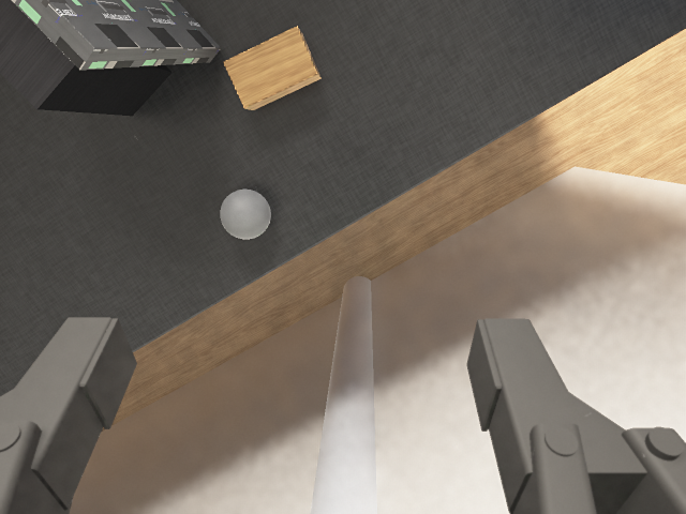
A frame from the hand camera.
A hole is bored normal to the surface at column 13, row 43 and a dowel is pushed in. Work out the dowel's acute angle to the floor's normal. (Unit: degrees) 0
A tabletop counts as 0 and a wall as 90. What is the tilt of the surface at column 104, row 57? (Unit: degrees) 90
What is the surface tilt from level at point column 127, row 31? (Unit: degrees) 77
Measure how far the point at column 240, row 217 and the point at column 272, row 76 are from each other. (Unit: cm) 11.4
